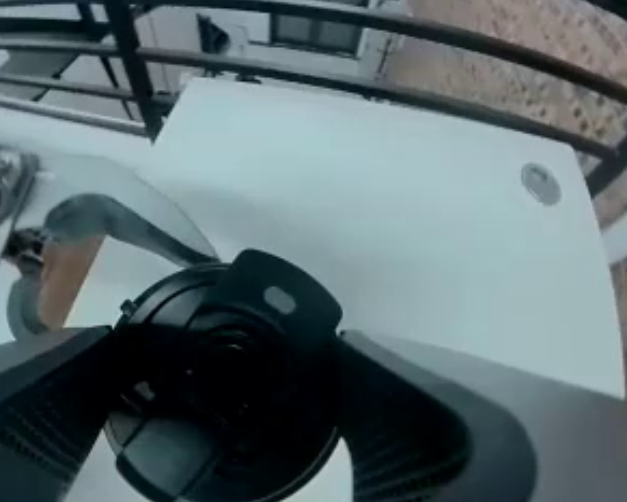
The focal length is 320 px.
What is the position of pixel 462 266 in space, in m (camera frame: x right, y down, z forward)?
(0.154, 0.019, 0.343)

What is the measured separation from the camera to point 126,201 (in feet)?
0.473

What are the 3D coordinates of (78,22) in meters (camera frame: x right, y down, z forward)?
(-2.782, -2.730, 2.615)

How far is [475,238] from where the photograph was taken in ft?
1.172

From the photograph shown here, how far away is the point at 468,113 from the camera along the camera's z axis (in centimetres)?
68.6

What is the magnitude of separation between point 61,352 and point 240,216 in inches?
10.37

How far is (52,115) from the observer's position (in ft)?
3.194

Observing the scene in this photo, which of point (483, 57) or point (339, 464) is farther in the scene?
point (483, 57)

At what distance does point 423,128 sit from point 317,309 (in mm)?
374

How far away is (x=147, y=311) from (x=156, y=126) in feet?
3.420

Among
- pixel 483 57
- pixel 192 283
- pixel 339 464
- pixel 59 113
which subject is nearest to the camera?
pixel 192 283

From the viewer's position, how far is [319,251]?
0.330 metres

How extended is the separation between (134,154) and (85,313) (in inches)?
39.88

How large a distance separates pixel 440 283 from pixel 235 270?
0.270m

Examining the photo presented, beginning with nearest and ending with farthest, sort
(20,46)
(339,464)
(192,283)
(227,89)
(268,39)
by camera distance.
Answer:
(192,283), (339,464), (227,89), (20,46), (268,39)

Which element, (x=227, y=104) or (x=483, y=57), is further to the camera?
(x=483, y=57)

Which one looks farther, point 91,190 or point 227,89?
point 227,89

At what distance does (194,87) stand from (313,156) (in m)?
0.202

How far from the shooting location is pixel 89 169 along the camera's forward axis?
13.7cm

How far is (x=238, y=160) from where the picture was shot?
0.358m

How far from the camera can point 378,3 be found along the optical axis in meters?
4.349

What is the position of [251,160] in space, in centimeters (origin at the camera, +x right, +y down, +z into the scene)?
(-7.0, -10.4, 36.0)

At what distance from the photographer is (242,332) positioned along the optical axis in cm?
10.9
